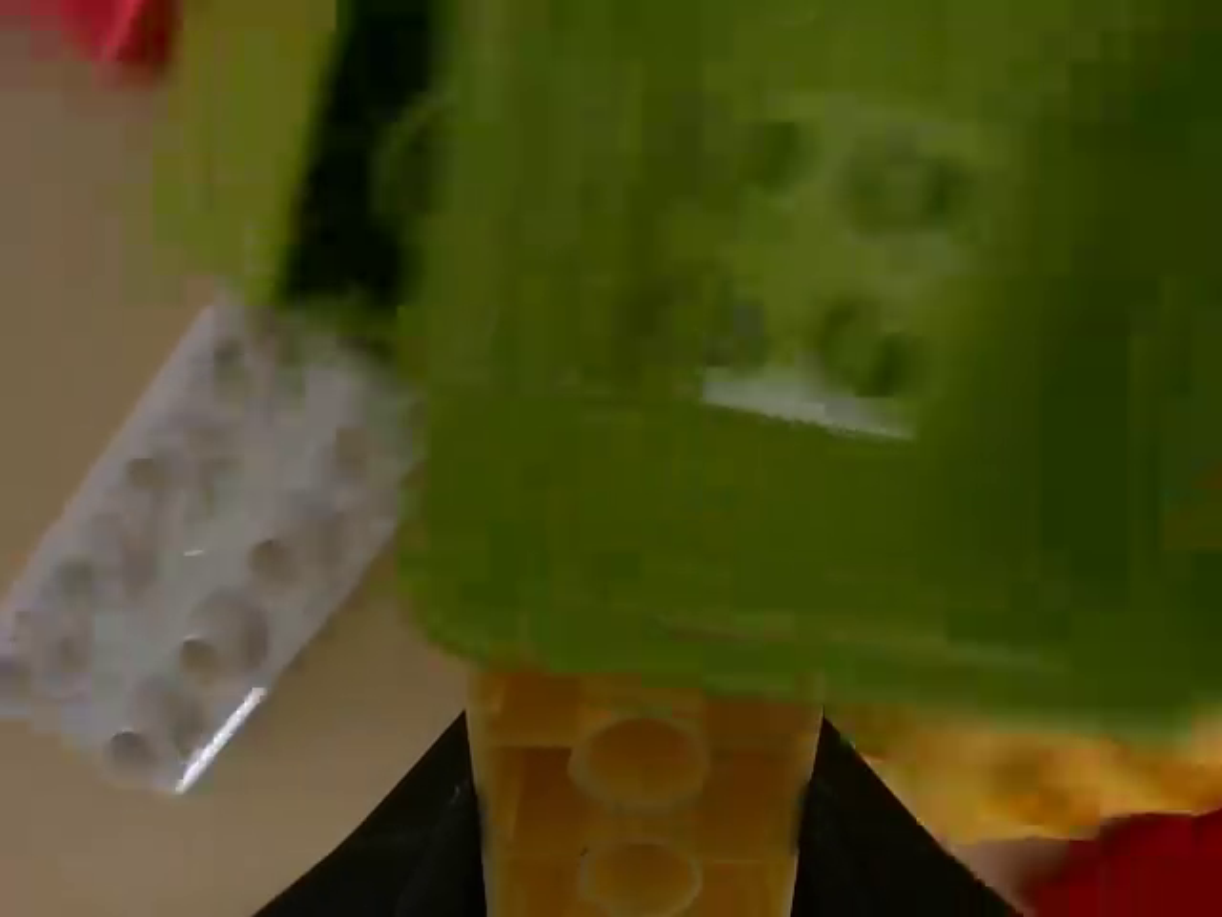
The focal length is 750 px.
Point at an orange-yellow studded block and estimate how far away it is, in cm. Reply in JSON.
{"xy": [638, 788], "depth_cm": 7.2}
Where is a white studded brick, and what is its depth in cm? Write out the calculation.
Location: (210, 554)
Opposite edges: (91, 471), (318, 629)
Apparent span = sqrt((318 - 91)**2 + (629 - 471)**2) = 277 px
Actual span ~ 3.5 cm
Distance from the camera = focal length * actual span / apparent span = 750 * 3.5 / 277 = 9.5 cm
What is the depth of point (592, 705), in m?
0.070
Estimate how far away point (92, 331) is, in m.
0.094
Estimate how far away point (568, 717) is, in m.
0.070
